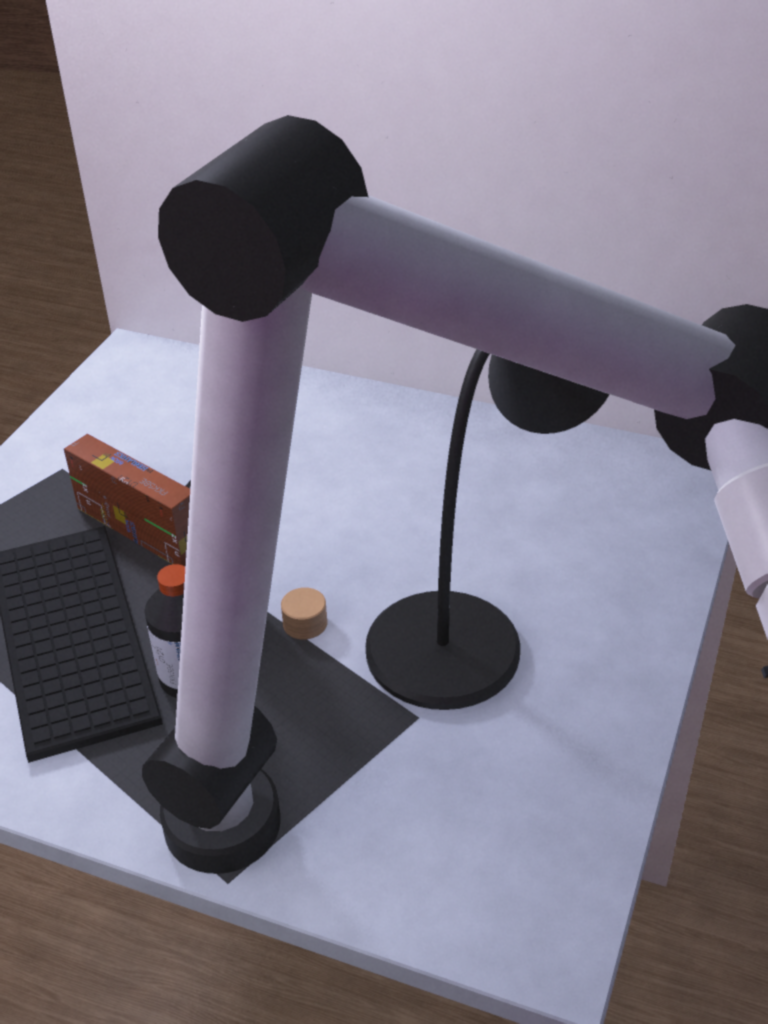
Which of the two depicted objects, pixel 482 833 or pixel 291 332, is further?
pixel 482 833

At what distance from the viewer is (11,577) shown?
4.461 ft

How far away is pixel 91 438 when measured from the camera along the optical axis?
1423 millimetres

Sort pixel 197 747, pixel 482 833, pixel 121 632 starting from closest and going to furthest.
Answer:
pixel 197 747
pixel 482 833
pixel 121 632

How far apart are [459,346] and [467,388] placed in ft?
1.609

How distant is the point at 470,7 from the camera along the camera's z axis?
1.297 m

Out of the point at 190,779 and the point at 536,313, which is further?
the point at 190,779

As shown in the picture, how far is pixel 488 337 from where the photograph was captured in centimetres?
73.1

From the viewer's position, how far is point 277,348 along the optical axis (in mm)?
710

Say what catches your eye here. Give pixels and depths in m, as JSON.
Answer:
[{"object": "cylinder", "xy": [304, 613], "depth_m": 1.286}, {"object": "box", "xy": [130, 497], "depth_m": 1.372}]

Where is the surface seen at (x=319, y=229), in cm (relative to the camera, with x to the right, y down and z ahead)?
(-3.4, -14.8, 65.5)

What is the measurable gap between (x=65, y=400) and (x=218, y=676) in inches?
31.94

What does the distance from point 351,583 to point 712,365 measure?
2.111 ft

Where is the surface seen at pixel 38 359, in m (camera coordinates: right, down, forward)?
(-0.932, -0.411, 3.379)

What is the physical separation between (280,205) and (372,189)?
2.869 ft

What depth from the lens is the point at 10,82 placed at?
4.842 metres

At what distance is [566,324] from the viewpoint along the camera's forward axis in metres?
0.740

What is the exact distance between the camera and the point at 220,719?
97.3cm
